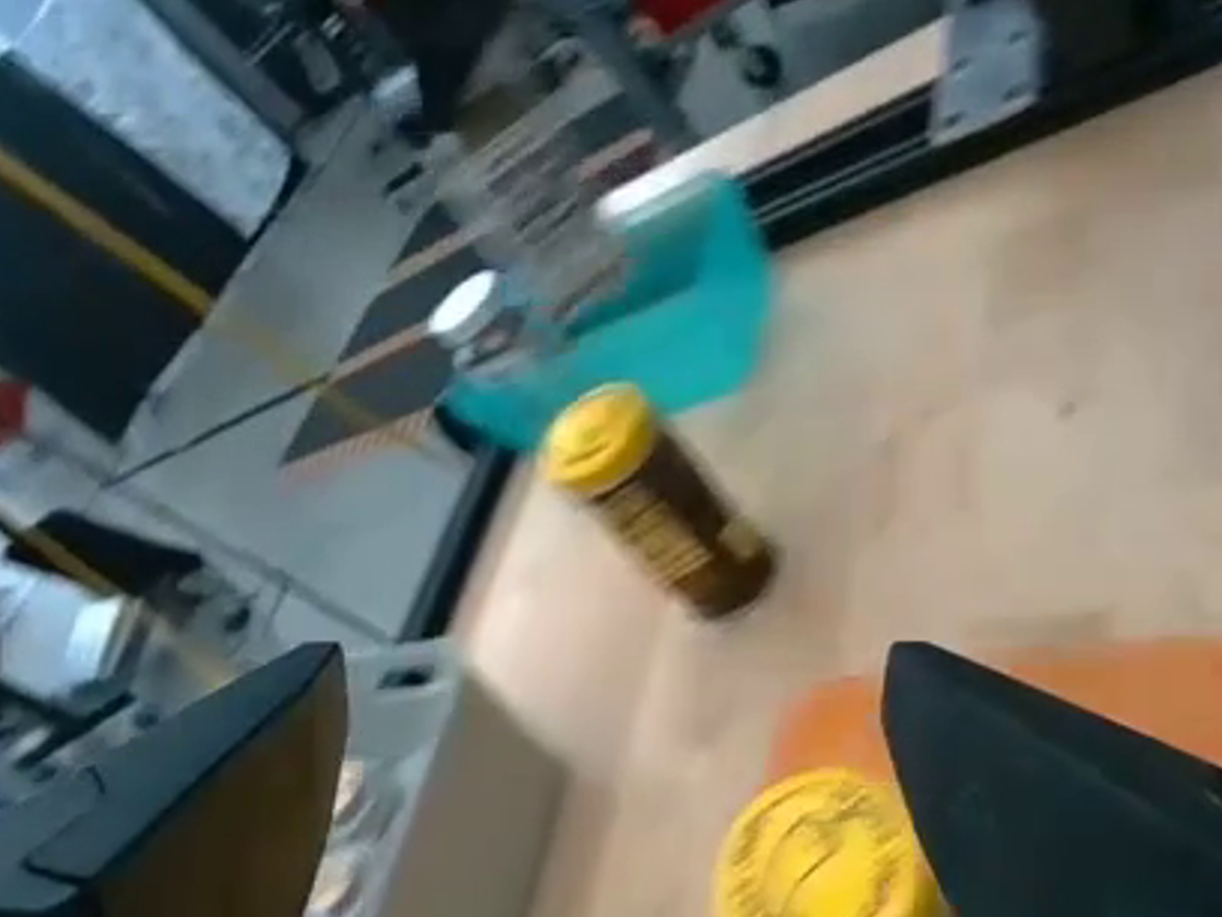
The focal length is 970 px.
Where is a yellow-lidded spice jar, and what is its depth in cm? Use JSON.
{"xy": [621, 462], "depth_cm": 37.2}
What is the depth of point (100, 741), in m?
2.989
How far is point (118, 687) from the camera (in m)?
2.933
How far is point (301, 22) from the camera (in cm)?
399.1
